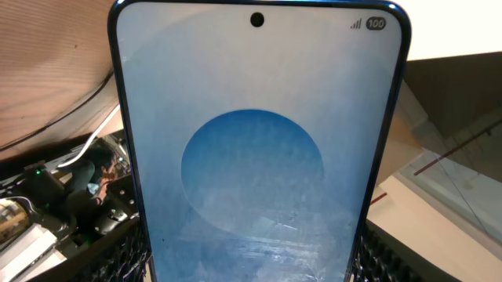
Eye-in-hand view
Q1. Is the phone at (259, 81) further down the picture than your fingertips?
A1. No

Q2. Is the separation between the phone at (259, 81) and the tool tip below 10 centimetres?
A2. Yes

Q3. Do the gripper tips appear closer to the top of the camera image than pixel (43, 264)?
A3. Yes

